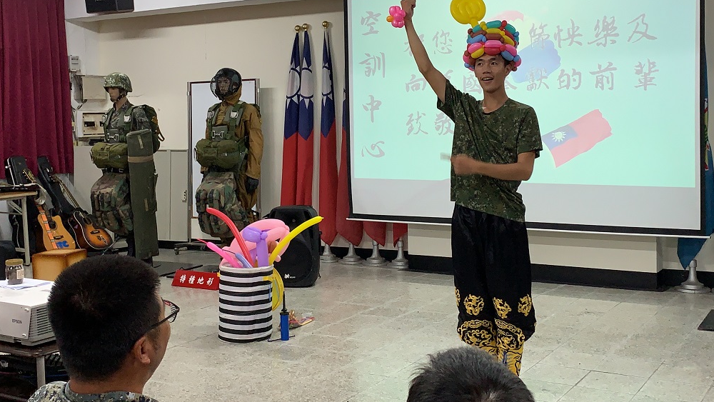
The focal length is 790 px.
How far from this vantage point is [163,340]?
4.79ft

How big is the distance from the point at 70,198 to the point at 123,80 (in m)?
2.04

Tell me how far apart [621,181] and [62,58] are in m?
6.02

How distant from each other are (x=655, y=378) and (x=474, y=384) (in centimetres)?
329

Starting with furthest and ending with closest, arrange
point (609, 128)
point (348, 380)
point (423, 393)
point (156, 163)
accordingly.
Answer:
1. point (156, 163)
2. point (609, 128)
3. point (348, 380)
4. point (423, 393)

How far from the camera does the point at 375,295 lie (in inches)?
237

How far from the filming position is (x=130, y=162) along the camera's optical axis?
6.94 meters

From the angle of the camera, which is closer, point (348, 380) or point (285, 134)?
point (348, 380)

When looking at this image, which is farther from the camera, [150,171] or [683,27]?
[150,171]

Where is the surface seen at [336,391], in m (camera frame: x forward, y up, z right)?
(3.88, -0.92, -0.10)

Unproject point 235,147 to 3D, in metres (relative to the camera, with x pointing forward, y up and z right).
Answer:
(6.88, 0.47, -1.06)

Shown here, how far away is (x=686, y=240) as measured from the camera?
589cm

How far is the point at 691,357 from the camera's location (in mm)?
4310

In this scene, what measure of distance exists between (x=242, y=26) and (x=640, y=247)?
14.5 ft

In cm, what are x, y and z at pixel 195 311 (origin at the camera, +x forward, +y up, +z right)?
(563, -78, -114)

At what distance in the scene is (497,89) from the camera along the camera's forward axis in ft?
10.2

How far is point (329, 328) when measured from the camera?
509 centimetres

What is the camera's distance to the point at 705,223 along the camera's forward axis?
556 centimetres

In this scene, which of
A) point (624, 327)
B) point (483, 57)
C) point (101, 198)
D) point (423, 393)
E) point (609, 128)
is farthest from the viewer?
point (101, 198)

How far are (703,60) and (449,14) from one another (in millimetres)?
1978

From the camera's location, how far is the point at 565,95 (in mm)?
6010

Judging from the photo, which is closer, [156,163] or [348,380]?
[348,380]

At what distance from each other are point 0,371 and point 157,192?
15.7 ft
